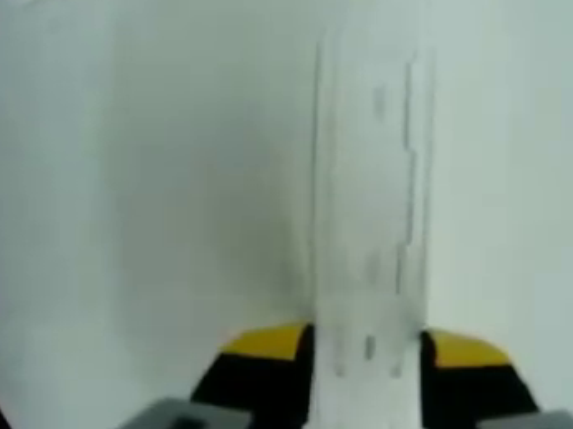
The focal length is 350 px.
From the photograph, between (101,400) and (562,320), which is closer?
(562,320)

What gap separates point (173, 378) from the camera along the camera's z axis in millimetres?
149

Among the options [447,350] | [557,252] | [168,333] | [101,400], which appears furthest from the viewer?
[101,400]

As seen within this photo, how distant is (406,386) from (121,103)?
157 millimetres

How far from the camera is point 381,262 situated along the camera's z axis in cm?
12.2

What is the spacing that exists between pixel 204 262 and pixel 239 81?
0.068 m

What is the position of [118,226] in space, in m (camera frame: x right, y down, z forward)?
(-0.071, 0.007, 0.136)

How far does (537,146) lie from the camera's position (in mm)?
104

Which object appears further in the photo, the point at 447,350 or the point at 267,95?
the point at 267,95

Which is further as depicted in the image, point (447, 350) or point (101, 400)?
point (101, 400)

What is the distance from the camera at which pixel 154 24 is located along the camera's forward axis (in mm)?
117

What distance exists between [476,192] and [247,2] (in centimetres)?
10.9

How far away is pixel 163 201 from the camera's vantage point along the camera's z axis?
13.0cm

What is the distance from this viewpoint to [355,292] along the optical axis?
0.125m

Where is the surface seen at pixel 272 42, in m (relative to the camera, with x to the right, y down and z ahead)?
(-0.007, -0.059, 0.112)

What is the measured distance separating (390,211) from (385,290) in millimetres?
30

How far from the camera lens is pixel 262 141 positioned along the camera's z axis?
0.120 metres

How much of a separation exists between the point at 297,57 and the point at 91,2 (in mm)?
103

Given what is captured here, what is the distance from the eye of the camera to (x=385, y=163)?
0.375 feet

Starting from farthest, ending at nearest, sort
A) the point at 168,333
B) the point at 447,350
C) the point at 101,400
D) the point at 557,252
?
1. the point at 101,400
2. the point at 168,333
3. the point at 557,252
4. the point at 447,350

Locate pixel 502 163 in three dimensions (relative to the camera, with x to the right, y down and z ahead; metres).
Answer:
(0.077, -0.017, 0.108)

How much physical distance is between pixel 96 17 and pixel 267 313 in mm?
145

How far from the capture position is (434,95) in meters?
0.107
